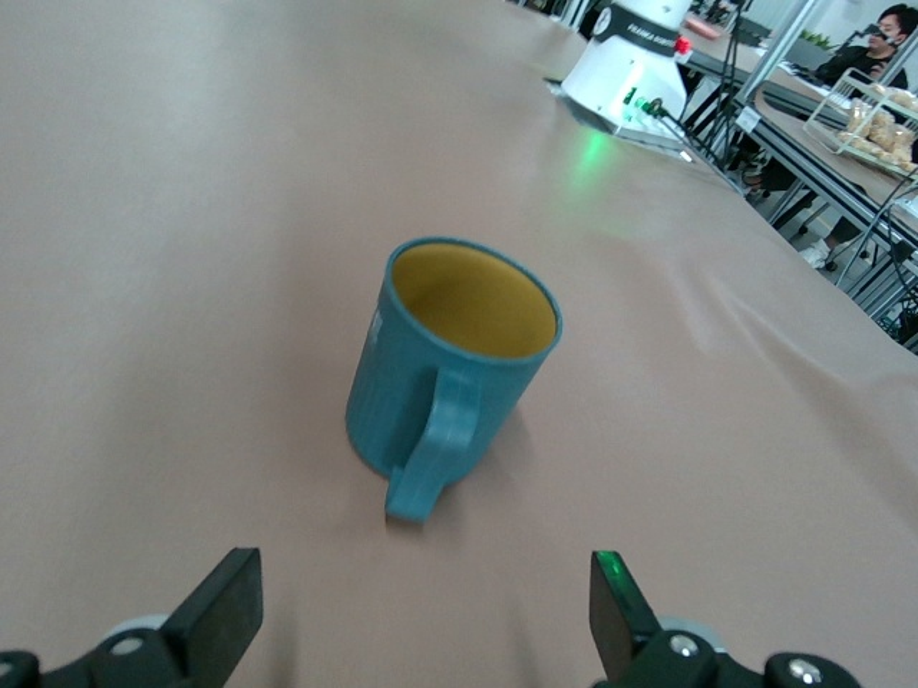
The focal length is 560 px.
Question: Quick check: width of the cup (meters)? Leave out the unit.
Answer: 0.070

Question: Guess the length of the cup. Give it in meters. Leave out the unit.
Answer: 0.119

Question: The handle and the cup: which is further from the camera?
Answer: cup

